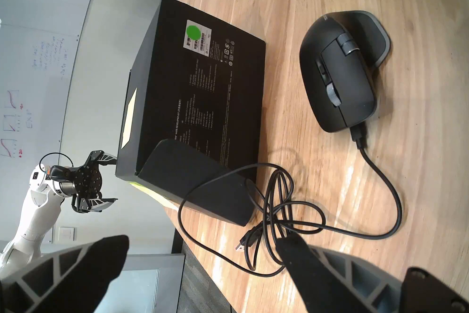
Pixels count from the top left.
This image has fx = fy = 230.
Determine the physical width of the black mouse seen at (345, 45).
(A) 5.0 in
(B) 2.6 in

B

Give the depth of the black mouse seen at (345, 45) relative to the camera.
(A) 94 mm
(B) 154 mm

B

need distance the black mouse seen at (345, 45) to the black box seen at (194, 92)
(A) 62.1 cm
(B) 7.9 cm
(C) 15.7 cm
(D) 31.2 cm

C

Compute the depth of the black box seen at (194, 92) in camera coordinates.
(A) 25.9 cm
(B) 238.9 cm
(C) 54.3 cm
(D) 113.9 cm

A

